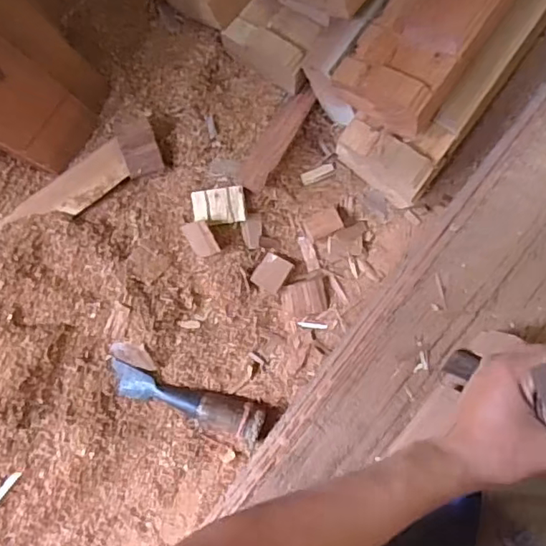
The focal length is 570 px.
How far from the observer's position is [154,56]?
67.9cm

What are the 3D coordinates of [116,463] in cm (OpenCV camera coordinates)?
(-19.7, 23.9, 71.3)

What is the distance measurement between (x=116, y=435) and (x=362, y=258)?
37.8 centimetres

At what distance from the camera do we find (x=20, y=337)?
668mm

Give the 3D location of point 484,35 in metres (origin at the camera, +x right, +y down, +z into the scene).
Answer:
(0.222, -0.250, 0.598)

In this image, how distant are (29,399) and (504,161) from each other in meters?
0.612

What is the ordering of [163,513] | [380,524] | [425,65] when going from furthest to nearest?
[163,513] > [425,65] > [380,524]

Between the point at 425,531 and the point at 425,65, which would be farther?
the point at 425,65

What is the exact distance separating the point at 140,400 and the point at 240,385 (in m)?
0.127

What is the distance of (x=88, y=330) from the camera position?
70.1cm

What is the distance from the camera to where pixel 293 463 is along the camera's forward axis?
615 mm

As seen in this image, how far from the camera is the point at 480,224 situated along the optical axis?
0.631 metres

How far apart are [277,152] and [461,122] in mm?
211

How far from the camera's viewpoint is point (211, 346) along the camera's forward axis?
0.726 meters

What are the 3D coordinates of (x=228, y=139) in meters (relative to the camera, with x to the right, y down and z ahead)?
(-0.054, -0.161, 0.685)

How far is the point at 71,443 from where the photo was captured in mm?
683

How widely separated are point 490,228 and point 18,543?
2.254ft

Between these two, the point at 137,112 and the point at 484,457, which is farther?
the point at 137,112

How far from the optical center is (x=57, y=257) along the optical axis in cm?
68.6

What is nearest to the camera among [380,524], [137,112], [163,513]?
[380,524]

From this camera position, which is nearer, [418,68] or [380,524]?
[380,524]

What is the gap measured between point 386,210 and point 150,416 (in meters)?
0.399

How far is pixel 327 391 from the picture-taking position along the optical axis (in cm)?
62.2
